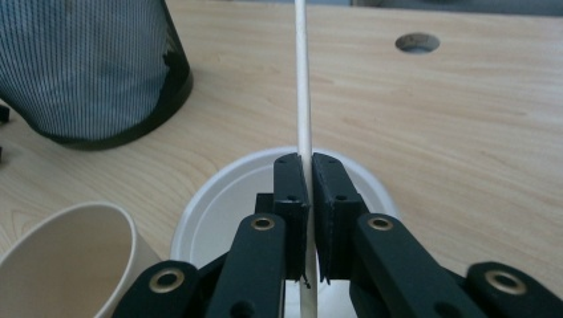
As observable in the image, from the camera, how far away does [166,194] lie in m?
0.26

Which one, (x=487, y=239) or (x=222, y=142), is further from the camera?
(x=222, y=142)

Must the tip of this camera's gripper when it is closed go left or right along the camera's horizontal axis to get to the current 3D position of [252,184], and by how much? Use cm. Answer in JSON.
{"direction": "left", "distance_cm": 2.9}

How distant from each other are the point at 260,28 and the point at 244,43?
0.04m

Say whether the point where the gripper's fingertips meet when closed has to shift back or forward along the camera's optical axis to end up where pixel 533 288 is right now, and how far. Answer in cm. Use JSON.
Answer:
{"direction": "back", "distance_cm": 6.0}

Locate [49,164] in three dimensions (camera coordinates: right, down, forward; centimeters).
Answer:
(-26.0, 0.7, 32.2)

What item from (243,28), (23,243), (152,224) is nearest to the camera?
(23,243)

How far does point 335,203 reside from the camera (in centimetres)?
7.6

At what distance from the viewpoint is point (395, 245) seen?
0.06 meters

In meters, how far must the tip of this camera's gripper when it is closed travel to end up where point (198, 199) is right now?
0.11

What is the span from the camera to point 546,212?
19.1cm

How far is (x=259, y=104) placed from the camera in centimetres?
32.3

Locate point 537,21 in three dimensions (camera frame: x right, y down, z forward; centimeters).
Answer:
(29.5, -15.8, 33.1)

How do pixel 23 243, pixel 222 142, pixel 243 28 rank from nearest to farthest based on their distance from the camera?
pixel 23 243 < pixel 222 142 < pixel 243 28

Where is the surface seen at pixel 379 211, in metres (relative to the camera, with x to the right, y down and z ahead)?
(0.057, 0.031, 0.167)

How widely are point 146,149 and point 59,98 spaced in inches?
3.64

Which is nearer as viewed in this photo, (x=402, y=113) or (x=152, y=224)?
(x=152, y=224)

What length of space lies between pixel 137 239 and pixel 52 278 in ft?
0.22

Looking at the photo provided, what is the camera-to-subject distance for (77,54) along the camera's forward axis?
0.26 m

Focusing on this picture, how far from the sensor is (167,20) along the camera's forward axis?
32.6cm

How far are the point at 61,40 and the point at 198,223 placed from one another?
0.685 feet

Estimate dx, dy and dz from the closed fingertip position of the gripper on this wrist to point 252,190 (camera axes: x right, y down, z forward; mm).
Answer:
(-29, 17, 101)

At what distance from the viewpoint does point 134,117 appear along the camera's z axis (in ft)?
1.04

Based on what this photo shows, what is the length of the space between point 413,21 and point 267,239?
414mm

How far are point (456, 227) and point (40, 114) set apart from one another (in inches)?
15.22

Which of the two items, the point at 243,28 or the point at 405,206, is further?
the point at 243,28

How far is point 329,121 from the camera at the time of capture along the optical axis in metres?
0.28
